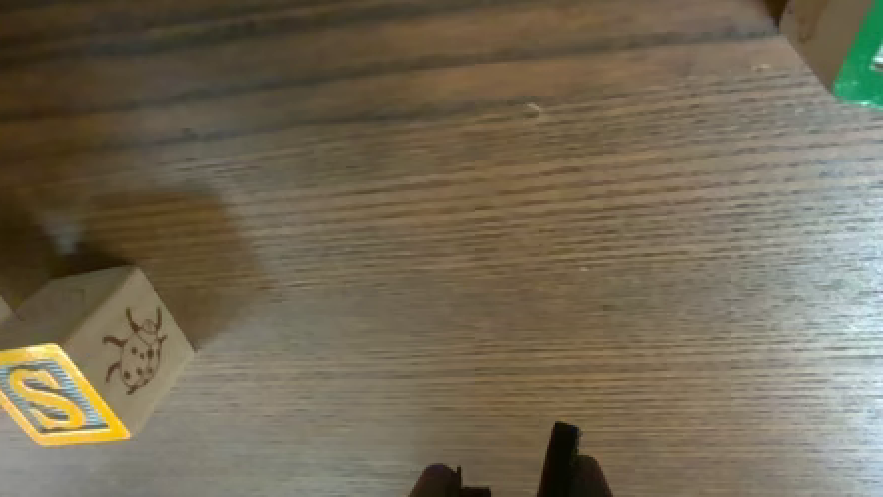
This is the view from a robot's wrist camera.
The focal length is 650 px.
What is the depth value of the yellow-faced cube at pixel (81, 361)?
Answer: Depth: 14.1cm.
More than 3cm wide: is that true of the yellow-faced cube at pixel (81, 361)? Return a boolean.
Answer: true
